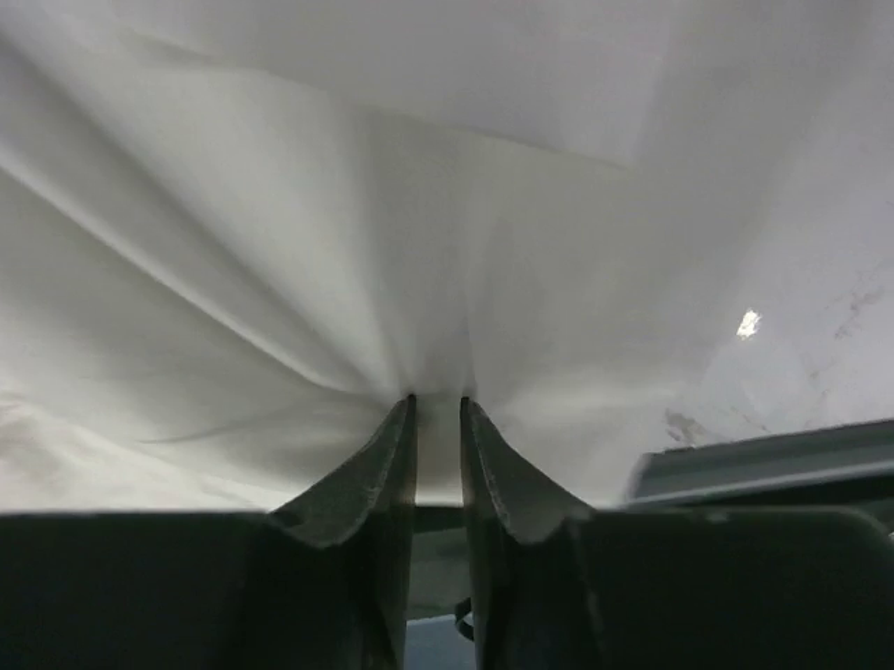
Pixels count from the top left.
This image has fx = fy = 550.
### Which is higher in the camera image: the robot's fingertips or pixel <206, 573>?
The robot's fingertips

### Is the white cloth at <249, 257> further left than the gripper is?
Yes

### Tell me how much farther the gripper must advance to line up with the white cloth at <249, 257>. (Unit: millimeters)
6mm

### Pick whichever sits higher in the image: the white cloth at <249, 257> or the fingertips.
The white cloth at <249, 257>

